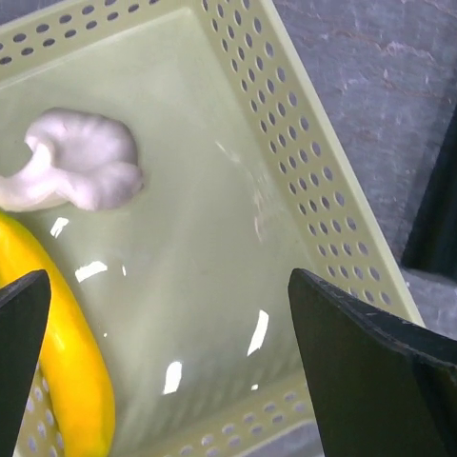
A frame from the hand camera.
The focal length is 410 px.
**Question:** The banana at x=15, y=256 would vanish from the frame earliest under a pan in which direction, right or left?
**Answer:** right

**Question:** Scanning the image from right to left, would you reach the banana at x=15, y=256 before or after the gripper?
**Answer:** after

